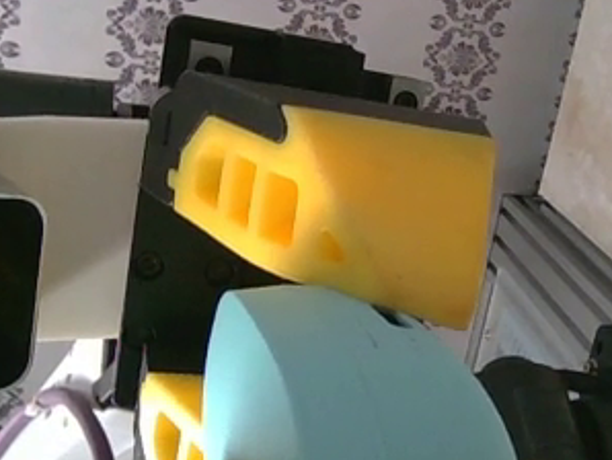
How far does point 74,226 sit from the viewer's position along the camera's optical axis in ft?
0.592

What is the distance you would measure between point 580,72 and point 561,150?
67 millimetres

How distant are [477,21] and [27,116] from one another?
0.585 m

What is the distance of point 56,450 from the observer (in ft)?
1.254

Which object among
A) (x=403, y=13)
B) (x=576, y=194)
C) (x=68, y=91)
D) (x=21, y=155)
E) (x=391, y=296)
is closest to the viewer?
(x=391, y=296)

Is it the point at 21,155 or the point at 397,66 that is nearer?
the point at 21,155

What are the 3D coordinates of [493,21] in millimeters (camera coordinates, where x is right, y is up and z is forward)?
(167, 185, 703)

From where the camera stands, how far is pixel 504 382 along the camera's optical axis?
0.469m

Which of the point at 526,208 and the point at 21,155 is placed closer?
the point at 21,155

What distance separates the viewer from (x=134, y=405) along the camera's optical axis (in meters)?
0.187

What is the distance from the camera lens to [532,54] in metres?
0.720

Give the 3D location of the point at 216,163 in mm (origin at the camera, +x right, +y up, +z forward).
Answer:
(-15, 12, 142)

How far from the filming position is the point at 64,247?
18.0 centimetres

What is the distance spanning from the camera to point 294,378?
0.084 m

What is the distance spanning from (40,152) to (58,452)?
243mm

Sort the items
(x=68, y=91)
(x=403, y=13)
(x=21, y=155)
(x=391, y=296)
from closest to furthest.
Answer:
(x=391, y=296)
(x=21, y=155)
(x=68, y=91)
(x=403, y=13)

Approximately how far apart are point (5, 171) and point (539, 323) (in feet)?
1.932

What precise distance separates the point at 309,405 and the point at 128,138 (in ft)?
0.388

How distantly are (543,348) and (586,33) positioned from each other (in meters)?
0.265

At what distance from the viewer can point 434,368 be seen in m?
0.089

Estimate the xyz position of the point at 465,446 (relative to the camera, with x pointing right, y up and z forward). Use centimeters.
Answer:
(1.6, -2.2, 8.2)

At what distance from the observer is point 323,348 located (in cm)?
8.9

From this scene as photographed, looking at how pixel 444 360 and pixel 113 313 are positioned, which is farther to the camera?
pixel 113 313
